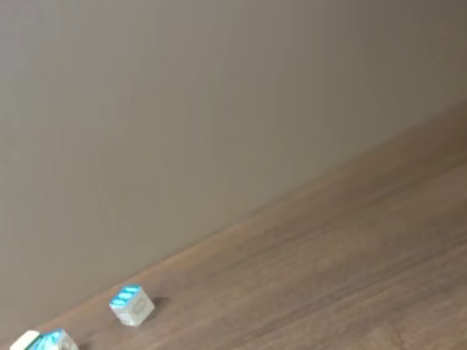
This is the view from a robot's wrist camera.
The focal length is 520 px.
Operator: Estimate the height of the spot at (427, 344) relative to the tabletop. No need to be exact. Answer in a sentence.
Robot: The spot at (427, 344) is 0 centimeters above the tabletop.
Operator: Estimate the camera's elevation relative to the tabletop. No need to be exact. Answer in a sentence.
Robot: The camera is 25 centimeters above the tabletop.
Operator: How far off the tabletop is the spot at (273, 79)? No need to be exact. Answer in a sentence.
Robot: The spot at (273, 79) is 13 centimeters above the tabletop.
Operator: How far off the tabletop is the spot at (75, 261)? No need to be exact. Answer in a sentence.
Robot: Relative to the tabletop, the height of the spot at (75, 261) is 5 centimeters.
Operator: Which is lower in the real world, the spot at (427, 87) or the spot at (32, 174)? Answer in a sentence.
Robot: Of the spot at (427, 87) and the spot at (32, 174), the spot at (427, 87) is lower.
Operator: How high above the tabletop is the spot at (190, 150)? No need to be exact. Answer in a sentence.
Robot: Measured up from the tabletop, the spot at (190, 150) is at 11 centimeters.
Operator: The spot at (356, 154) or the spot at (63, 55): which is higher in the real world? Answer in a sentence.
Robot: Of the spot at (356, 154) and the spot at (63, 55), the spot at (63, 55) is higher.
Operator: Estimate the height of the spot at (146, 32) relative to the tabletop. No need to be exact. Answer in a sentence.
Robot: Measured up from the tabletop, the spot at (146, 32) is at 24 centimeters.
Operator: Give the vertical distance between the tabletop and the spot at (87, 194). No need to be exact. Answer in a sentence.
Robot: Relative to the tabletop, the height of the spot at (87, 194) is 12 centimeters.
